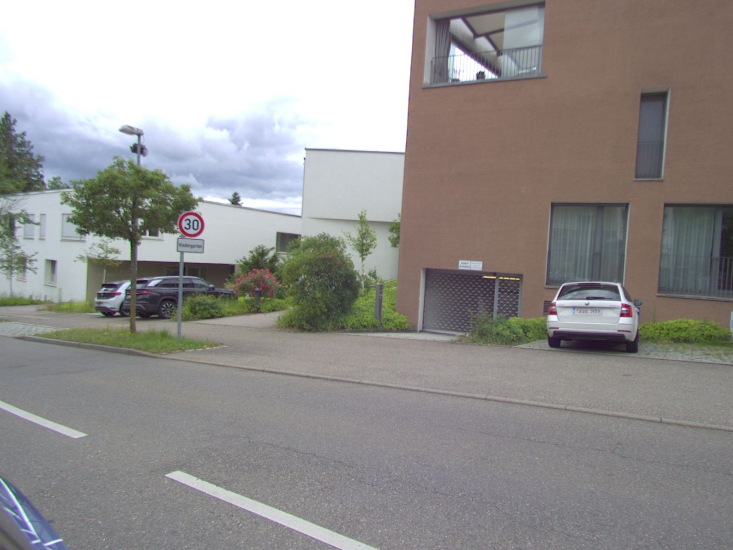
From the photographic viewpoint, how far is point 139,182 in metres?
10.8

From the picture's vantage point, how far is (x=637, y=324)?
8.84m

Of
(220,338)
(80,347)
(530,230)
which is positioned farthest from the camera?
(530,230)

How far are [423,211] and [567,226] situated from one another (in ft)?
15.4

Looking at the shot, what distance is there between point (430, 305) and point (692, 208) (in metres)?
8.72

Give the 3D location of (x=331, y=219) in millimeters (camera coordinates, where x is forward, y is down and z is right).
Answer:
(27869, -3291, -2102)

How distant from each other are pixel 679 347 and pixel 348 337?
7.90 meters

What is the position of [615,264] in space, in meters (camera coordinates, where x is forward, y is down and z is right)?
(13.92, -0.32, 7.66)

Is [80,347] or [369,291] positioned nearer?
[80,347]

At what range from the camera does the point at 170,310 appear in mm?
17668

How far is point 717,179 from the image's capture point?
12450 millimetres

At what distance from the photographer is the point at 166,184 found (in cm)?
1143

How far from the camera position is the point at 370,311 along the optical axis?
598 inches

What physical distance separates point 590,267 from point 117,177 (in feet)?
44.2

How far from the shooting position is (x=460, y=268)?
15.5 metres

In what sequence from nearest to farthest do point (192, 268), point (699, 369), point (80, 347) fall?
point (699, 369), point (80, 347), point (192, 268)

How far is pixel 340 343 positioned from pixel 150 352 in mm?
4086

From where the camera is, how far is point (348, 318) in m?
14.0

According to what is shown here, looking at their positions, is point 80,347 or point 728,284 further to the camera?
point 728,284

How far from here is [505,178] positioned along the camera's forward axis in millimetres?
14835

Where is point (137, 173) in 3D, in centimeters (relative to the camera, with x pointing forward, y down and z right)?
(1100, -232, -538)

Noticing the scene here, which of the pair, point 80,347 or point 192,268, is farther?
point 192,268

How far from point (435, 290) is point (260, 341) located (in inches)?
309
